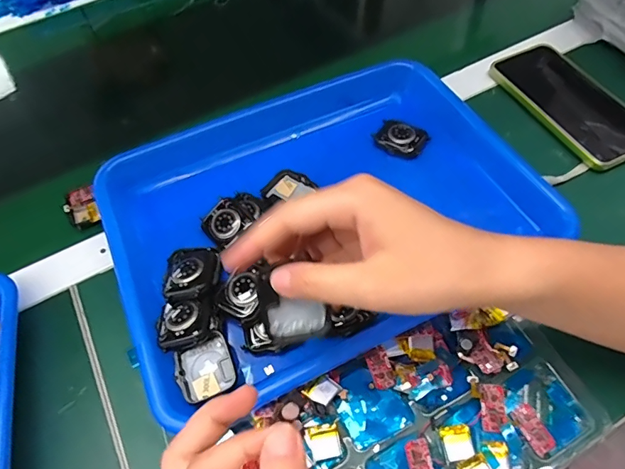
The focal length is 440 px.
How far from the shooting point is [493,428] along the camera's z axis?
283 millimetres

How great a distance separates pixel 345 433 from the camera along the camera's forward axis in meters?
0.285

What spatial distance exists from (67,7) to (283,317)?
23.78 inches

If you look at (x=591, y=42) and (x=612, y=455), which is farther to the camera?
(x=612, y=455)

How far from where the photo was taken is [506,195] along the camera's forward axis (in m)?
0.367

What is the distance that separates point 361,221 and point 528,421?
0.620ft

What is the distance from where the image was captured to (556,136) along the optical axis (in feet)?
1.363

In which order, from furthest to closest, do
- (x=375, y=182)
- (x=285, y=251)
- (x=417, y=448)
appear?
(x=417, y=448)
(x=285, y=251)
(x=375, y=182)

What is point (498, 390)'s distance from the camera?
0.287 meters

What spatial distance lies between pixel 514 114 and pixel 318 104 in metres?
0.201

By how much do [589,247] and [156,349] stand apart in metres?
0.267

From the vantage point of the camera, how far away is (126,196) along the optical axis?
1.259ft

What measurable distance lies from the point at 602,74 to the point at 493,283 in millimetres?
411

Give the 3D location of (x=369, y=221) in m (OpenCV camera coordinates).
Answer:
(0.027, -0.006, 0.210)

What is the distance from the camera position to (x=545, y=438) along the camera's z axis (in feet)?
0.918

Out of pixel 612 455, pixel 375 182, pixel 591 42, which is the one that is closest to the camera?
pixel 375 182

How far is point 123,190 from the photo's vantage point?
1.256 ft

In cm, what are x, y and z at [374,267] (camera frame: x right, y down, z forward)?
(2.9, 1.6, 20.6)

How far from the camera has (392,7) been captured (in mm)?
1747

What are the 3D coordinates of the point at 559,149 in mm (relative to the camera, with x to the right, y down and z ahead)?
(233, -80, 413)

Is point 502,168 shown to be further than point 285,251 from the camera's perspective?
Yes

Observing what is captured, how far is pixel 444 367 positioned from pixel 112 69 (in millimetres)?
1037

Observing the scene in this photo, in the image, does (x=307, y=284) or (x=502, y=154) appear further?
(x=502, y=154)
